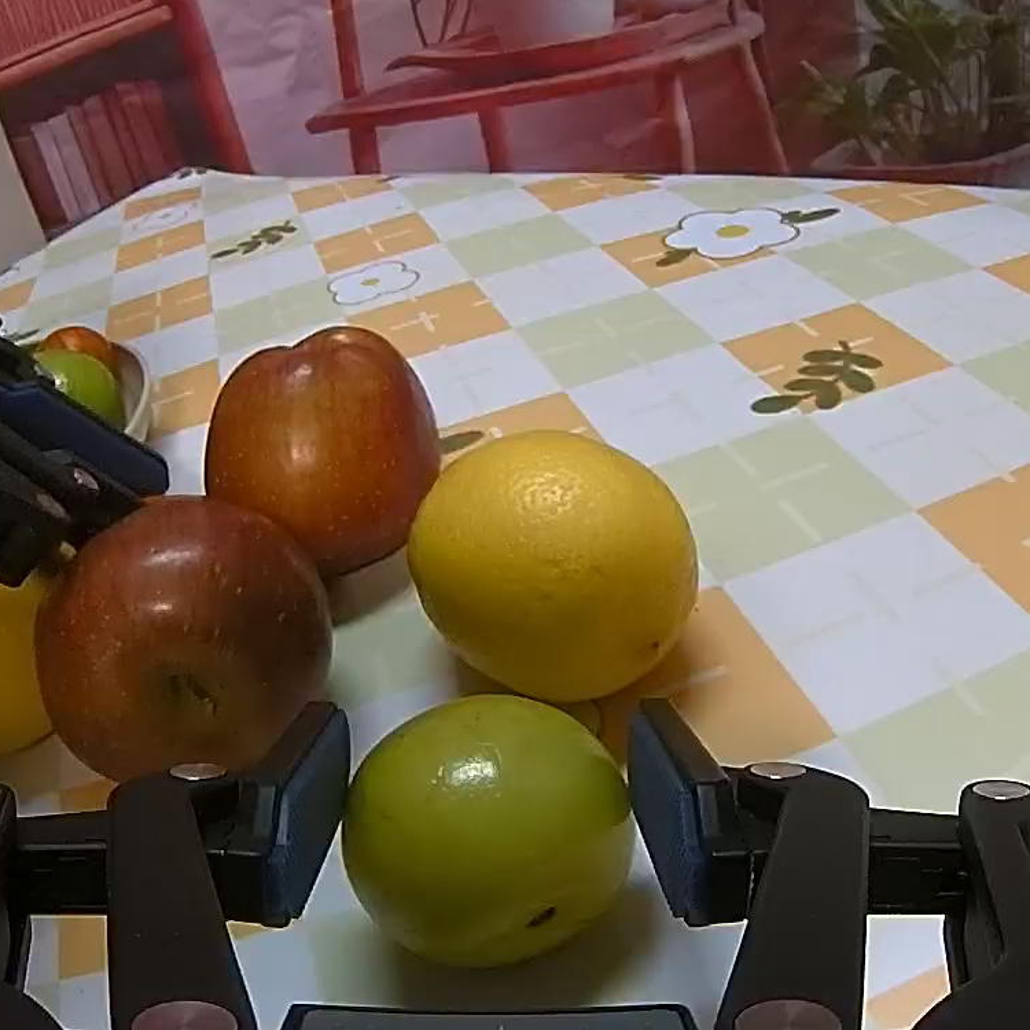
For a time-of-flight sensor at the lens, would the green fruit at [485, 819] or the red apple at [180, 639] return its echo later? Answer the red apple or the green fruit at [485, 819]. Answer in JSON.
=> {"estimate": "the red apple"}
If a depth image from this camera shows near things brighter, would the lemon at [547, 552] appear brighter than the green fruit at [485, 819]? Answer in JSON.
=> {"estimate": "no"}
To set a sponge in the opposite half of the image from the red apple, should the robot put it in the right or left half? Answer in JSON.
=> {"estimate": "right"}
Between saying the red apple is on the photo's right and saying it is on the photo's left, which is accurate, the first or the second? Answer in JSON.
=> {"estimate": "the second"}
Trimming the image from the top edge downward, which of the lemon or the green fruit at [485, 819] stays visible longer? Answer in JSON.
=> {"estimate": "the green fruit"}
